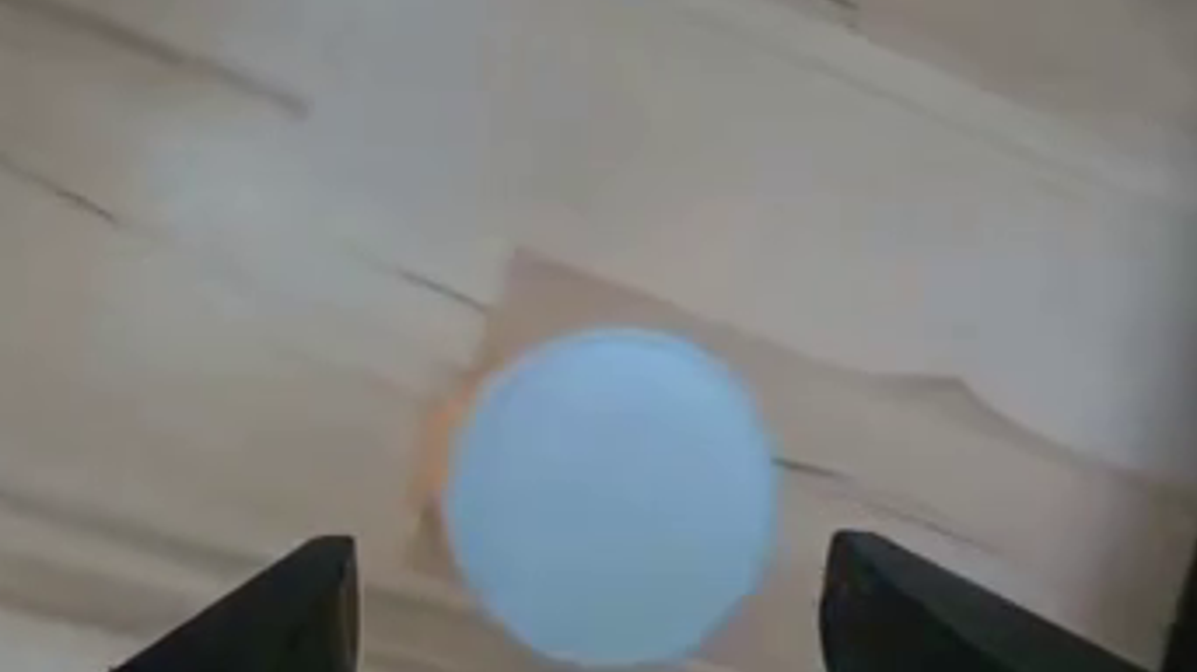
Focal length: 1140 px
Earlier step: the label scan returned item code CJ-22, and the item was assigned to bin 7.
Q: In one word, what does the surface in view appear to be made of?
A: Wood
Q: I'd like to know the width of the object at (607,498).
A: about 0.026 m
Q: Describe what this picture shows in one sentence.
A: A round, light-blue object with a bit of orange showing at its side sits on a pale wooden surface, with two dark fingertips at the bottom of the view.
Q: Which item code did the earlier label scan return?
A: The label scan returned item code CJ-22.
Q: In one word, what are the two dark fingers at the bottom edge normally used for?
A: Grasping
